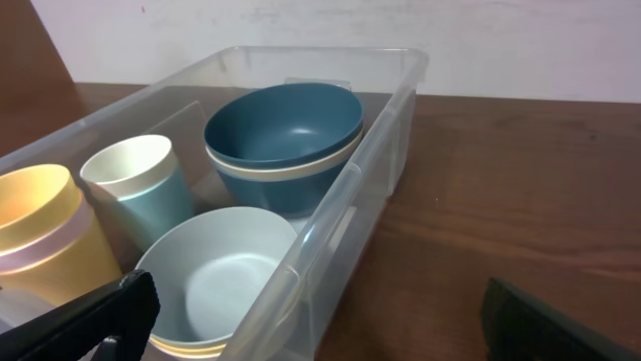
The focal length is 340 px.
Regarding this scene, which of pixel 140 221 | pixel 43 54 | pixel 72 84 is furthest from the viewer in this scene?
pixel 72 84

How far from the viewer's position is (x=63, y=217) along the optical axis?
22.6cm

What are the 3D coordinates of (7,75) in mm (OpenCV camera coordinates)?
(-732, -245, 771)

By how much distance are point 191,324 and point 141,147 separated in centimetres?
16.9

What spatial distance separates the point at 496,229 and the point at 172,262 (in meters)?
0.293

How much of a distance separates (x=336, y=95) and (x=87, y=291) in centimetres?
30.5

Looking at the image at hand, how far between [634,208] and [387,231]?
0.238 metres

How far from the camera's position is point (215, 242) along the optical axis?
0.945 ft

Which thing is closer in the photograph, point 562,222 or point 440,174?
point 562,222

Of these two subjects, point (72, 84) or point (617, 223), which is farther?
point (72, 84)

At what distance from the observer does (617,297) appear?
260 millimetres

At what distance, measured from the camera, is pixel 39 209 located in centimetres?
21.1

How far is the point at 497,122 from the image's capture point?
495 millimetres

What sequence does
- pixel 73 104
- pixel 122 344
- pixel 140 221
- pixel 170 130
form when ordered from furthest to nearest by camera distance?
pixel 73 104, pixel 170 130, pixel 140 221, pixel 122 344

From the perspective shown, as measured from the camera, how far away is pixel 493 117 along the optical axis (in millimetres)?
508

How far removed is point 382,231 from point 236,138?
197 millimetres

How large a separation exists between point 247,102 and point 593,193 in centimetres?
38.9

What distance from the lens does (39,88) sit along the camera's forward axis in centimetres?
83.1

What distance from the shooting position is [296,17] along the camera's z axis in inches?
23.47

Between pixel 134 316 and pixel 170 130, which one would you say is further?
pixel 170 130

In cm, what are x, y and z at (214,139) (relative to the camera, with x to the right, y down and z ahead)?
(-11.2, -4.3, 35.8)

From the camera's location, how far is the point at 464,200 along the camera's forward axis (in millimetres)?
366

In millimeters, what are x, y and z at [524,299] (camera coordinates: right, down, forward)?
(47, 27, 78)
